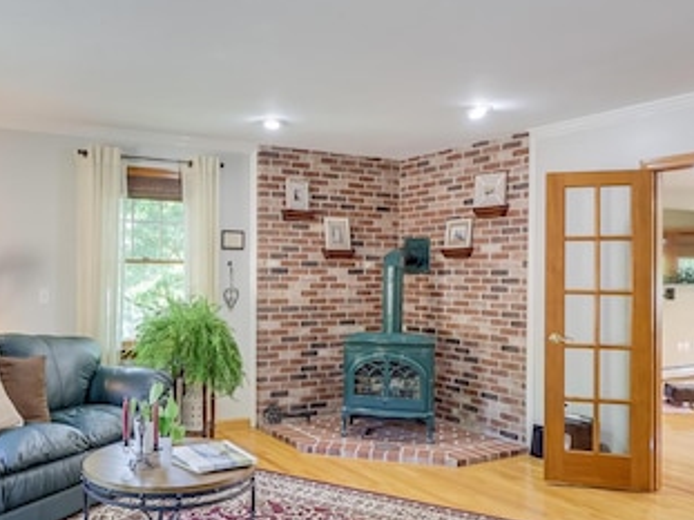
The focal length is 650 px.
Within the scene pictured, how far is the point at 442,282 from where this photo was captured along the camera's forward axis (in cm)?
583

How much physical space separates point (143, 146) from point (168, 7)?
2.55m

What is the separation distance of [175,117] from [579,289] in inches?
114

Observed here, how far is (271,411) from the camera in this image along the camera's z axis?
5.44 m

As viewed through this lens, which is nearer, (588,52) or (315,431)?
(588,52)

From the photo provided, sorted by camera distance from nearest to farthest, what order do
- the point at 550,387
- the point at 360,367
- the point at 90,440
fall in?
1. the point at 90,440
2. the point at 550,387
3. the point at 360,367

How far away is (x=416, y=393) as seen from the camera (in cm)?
523

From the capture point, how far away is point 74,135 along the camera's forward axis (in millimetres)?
4627

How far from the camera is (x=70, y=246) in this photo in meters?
4.61

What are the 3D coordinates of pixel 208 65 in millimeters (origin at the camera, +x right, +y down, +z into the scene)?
(-717, -990, 3279)

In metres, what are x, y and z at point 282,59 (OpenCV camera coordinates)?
(-0.33, -0.99, 3.22)

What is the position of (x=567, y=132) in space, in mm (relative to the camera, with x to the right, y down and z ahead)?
(1471, -870, 4807)

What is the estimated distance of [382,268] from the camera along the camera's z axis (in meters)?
5.81

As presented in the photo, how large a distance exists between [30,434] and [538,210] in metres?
3.73

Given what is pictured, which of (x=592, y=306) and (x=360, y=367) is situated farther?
(x=360, y=367)

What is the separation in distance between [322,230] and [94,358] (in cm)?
238

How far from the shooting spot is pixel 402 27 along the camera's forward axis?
112 inches

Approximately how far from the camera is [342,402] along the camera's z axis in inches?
226

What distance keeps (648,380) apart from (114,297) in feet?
11.7

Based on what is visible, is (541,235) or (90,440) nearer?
(90,440)

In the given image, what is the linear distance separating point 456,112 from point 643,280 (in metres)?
1.53

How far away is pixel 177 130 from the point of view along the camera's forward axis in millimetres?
4783

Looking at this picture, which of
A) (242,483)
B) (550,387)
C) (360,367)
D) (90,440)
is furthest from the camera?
(360,367)
